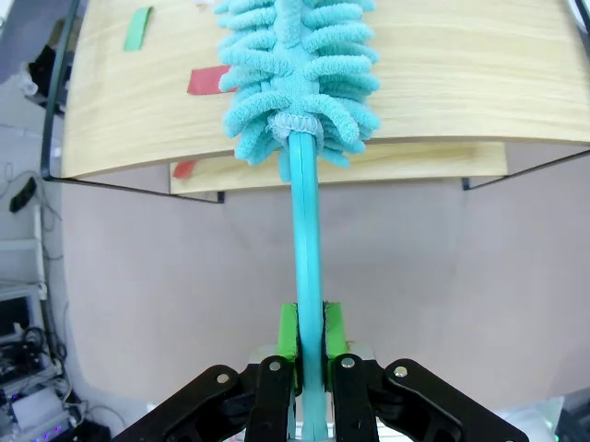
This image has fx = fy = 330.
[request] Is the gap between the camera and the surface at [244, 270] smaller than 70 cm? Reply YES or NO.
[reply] YES
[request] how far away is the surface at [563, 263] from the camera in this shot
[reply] 45.0 cm
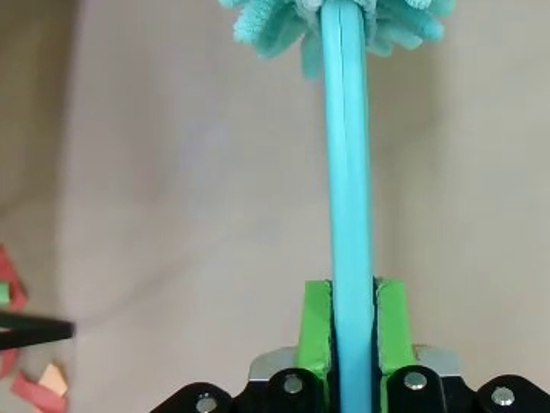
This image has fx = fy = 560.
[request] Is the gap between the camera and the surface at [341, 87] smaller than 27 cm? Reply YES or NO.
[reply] YES
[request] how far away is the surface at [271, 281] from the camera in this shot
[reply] 34.4 cm
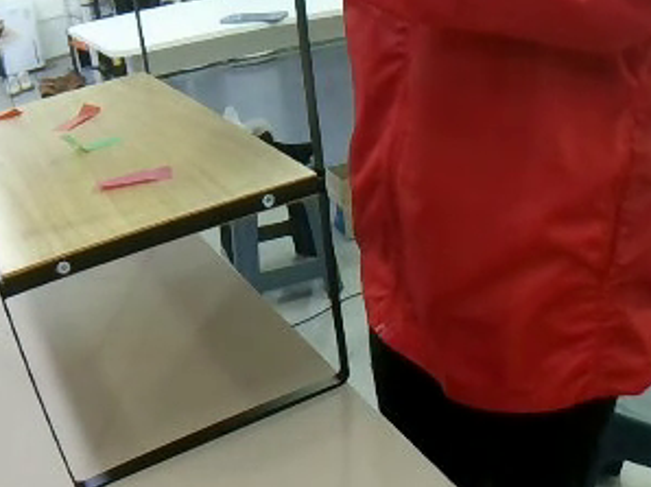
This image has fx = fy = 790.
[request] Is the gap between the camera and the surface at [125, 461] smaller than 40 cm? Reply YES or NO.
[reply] NO
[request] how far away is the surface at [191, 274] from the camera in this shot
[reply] 74.8 cm
